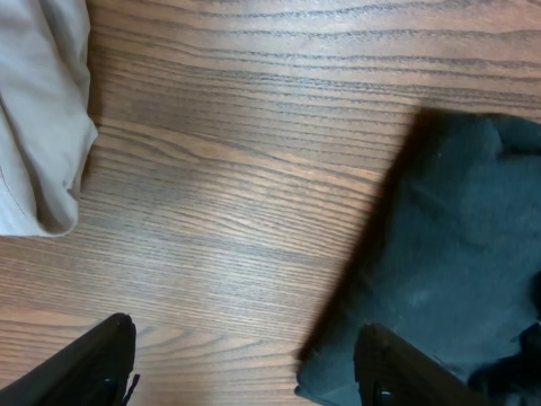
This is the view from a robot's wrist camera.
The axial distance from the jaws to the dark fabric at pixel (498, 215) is 13.5 cm.
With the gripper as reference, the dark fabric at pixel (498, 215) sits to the right.
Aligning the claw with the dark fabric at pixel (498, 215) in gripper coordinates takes 16.0 cm to the right and 3.7 cm down.
